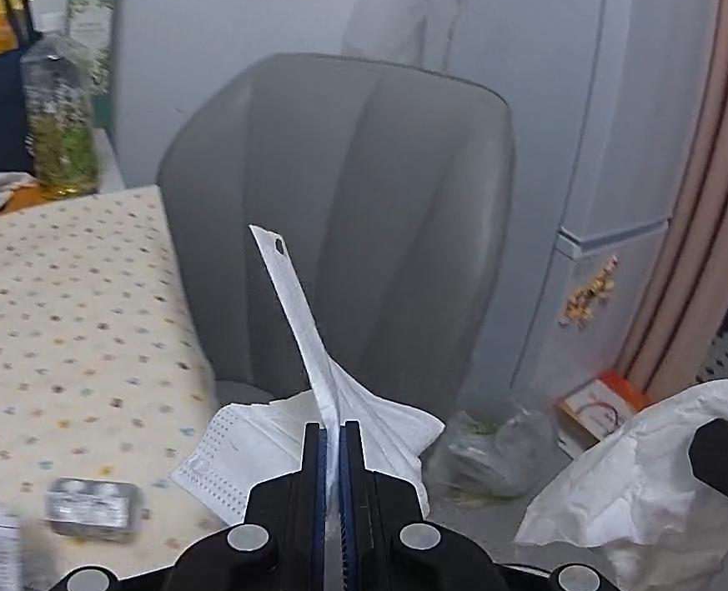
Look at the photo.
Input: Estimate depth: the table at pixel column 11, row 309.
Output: Roughly 0.354 m from the viewpoint.
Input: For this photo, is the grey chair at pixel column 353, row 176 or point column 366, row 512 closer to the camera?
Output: Point column 366, row 512 is the nearer one.
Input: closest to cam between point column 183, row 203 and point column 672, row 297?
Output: Point column 183, row 203, by the look of it.
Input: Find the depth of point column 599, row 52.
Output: 0.750 m.
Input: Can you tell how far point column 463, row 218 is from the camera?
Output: Roughly 0.458 m from the viewpoint.
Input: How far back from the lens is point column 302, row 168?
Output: Around 0.617 m.
